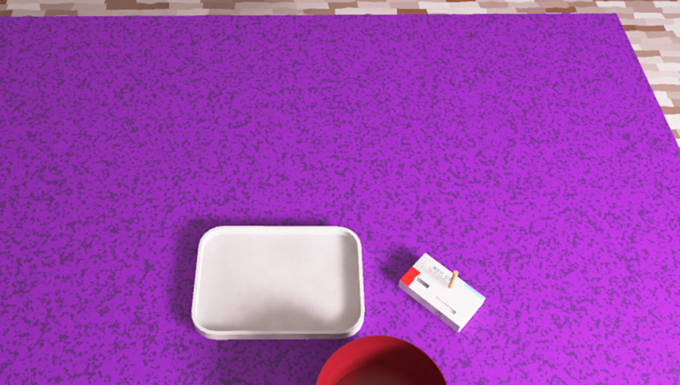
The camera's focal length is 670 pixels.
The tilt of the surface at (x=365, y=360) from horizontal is 70 degrees.
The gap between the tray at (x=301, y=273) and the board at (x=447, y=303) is 46 mm.
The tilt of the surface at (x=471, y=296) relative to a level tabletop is 0 degrees.
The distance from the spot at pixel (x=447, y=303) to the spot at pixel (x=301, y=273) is 185 mm.
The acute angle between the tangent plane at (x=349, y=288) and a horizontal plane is 0 degrees.
